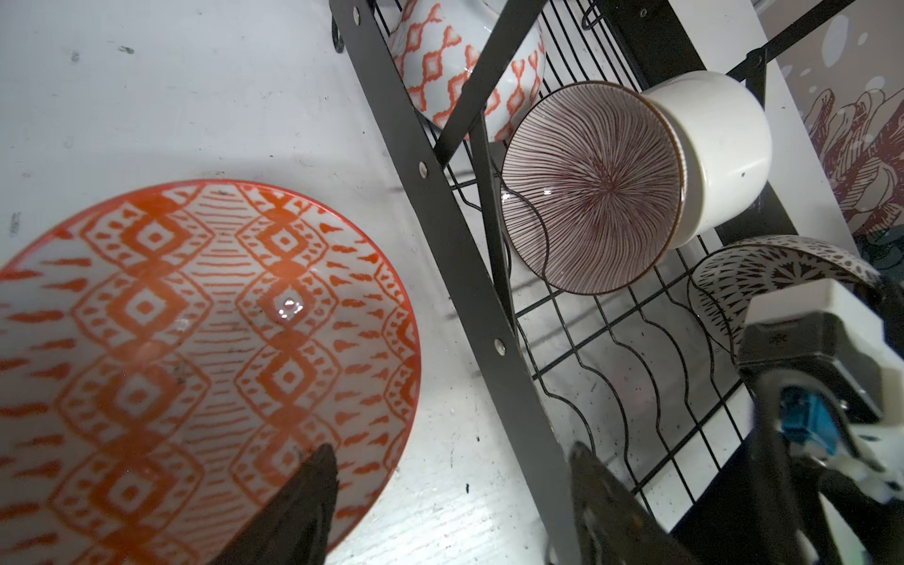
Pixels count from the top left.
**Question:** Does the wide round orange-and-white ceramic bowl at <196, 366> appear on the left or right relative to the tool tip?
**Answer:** Left, judging by the image.

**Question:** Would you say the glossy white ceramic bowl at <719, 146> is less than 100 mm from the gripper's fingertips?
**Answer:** No.

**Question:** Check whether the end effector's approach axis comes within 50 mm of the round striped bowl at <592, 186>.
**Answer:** No.

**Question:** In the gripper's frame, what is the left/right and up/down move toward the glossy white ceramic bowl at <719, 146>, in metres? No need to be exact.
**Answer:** Move the gripper 0.16 m right and 0.07 m up.

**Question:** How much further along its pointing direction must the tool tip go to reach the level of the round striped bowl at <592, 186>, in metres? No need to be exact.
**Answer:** 0.16 m forward.

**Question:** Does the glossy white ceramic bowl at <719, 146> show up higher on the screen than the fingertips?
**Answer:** Yes.

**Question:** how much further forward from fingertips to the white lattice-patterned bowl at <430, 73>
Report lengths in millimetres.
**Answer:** 166 mm or so.

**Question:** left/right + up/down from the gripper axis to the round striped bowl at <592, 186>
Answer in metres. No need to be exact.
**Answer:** The sideways and vertical offset from the gripper's axis to the round striped bowl at <592, 186> is 0.10 m right and 0.04 m up.

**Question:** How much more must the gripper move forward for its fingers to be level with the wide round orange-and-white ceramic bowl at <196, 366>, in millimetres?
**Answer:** Around 38 mm to go.

